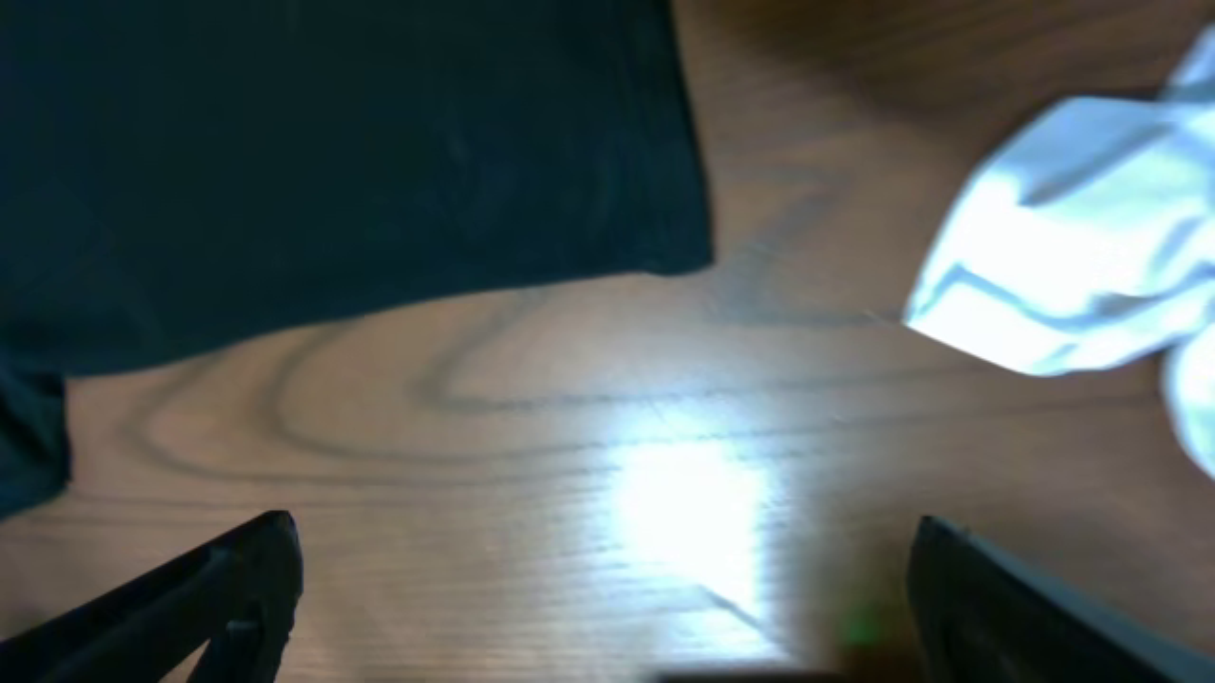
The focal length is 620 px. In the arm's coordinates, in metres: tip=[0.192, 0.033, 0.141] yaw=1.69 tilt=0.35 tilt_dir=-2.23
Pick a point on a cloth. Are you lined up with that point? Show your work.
Cloth: at (1065, 287)
Spot straight below the gripper: (702, 358)
Offset right in the picture ≈ 0.115 m
Offset up in the picture ≈ 0.033 m
Picture right, in the arm's axes = (cos(yaw), sin(yaw)) = (cos(1.69), sin(1.69)) = (-0.119, 0.993)
Picture up, in the arm's axes = (-sin(yaw), cos(yaw)) = (-0.993, -0.119)
Move = offset right × picture right + offset up × picture up = 0.115 × (-0.119, 0.993) + 0.033 × (-0.993, -0.119) = (-0.046, 0.110) m
Goal = tip + move = (0.192, 0.033) + (-0.046, 0.110) = (0.146, 0.143) m
Length of the move = √((-0.046)² + 0.110²) = 0.119 m
Lined up (within 0.02 m)? 0.119 ≥ 0.02, so no
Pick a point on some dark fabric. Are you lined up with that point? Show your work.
Dark fabric: at (293, 162)
Spot straight below the gripper: (702, 358)
Offset right in the picture ≈ -0.183 m
Offset up in the picture ≈ 0.078 m
Picture right, in the arm's axes = (cos(yaw), sin(yaw)) = (cos(1.69), sin(1.69)) = (-0.119, 0.993)
Picture up, in the arm's axes = (-sin(yaw), cos(yaw)) = (-0.993, -0.119)
Move = offset right × picture right + offset up × picture up = -0.183 × (-0.119, 0.993) + 0.078 × (-0.993, -0.119) = (-0.056, -0.191) m
Goal = tip + move = (0.192, 0.033) + (-0.056, -0.191) = (0.136, -0.158) m
Length of the move = √((-0.056)² + (-0.191)²) = 0.199 m
Lined up (within 0.02 m)? 0.199 ≥ 0.02, so no
